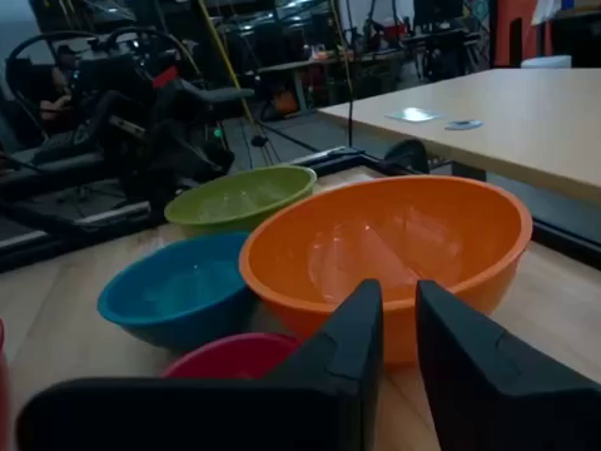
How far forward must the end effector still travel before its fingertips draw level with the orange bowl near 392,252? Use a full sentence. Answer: Along the gripper's pointing direction, the orange bowl near 392,252 lies ahead of the fingertips by 25.2 centimeters.
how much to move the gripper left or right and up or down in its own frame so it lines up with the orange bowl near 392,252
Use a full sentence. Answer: Aligning the claw with the orange bowl near 392,252 in the gripper's frame takes 2.4 centimeters right and 9.9 centimeters down.
